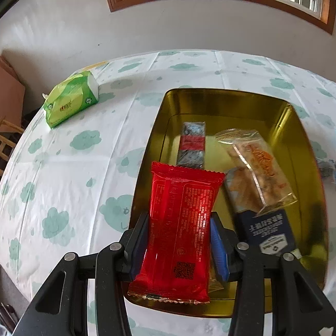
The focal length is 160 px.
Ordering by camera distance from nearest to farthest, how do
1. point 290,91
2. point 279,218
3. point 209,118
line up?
point 279,218
point 209,118
point 290,91

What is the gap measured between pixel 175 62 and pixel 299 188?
386 millimetres

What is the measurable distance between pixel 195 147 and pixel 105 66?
0.485 meters

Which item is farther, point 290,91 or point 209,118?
point 290,91

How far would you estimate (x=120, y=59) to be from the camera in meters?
0.430

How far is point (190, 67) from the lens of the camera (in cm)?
31.6

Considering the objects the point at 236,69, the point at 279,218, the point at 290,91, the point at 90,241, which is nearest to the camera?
the point at 279,218

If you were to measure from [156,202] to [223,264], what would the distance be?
6.2 cm

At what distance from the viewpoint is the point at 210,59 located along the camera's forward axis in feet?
1.107

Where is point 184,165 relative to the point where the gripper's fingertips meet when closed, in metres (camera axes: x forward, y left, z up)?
(0.018, -0.006, 0.044)

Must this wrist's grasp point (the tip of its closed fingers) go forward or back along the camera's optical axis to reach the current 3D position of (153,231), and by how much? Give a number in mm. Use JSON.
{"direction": "back", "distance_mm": 25}

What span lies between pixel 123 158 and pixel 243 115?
18.0cm

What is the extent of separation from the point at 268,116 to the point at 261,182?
5.00 inches

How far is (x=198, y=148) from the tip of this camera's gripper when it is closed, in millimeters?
69

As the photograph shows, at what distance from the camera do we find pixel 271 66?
30.4 centimetres

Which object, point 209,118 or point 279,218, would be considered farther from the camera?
point 209,118

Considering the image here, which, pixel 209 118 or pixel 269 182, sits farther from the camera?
pixel 209 118

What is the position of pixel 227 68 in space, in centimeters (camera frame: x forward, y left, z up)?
(30.2, -13.4, 23.7)

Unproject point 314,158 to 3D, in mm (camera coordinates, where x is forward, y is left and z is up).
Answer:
(112, -149, 12)

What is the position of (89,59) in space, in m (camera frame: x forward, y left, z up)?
(1.000, 0.679, 0.924)

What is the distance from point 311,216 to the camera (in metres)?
0.110

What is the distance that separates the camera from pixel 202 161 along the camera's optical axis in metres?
0.147

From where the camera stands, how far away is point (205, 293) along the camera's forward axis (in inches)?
3.15

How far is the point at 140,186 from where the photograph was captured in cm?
13.5

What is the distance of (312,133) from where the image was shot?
0.601ft

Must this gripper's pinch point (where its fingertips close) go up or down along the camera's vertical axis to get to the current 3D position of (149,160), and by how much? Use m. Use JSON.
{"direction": "up", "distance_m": 0.048}

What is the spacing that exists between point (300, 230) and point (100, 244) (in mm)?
232
